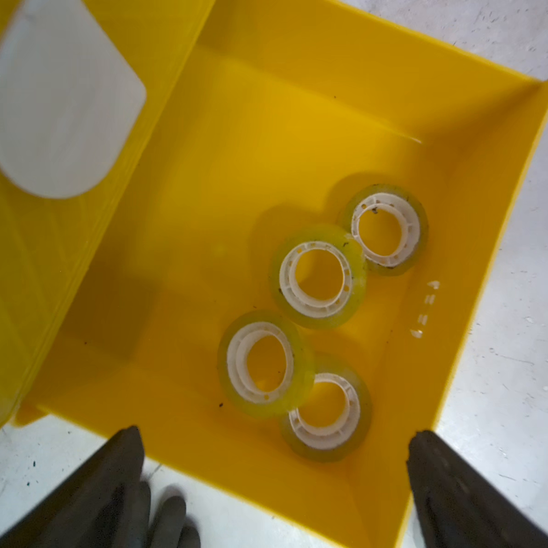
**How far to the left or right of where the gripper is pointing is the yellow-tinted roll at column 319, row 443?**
2.0 centimeters right

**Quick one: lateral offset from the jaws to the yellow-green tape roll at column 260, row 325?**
0.9 centimeters left

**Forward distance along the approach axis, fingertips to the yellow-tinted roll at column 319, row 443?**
about 4.1 centimeters

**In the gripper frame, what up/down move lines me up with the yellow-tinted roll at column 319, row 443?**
5.6 centimeters down

